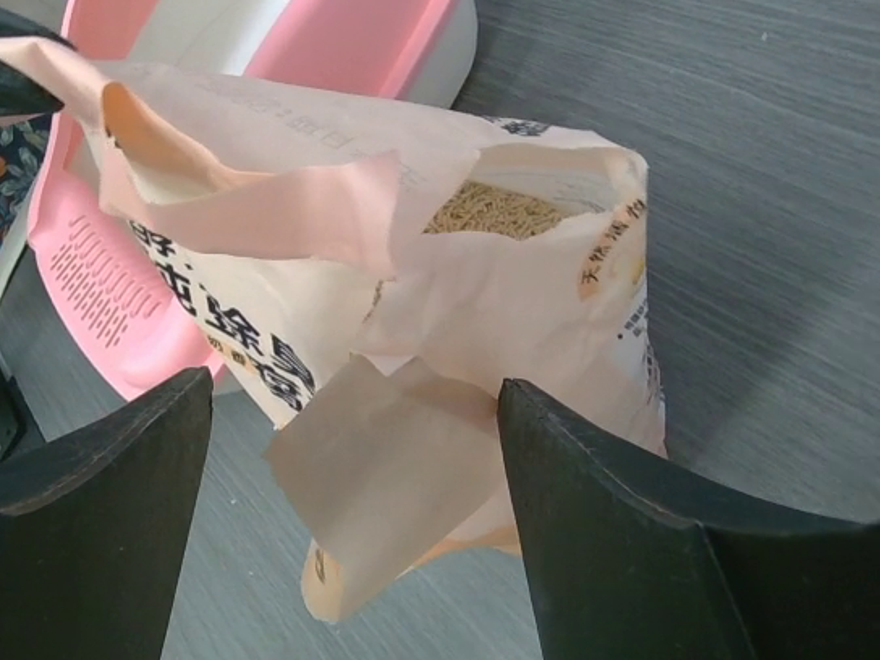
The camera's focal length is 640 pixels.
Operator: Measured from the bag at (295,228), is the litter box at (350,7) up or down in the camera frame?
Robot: up
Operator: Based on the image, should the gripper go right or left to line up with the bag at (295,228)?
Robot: left
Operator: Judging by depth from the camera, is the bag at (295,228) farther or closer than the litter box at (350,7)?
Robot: closer
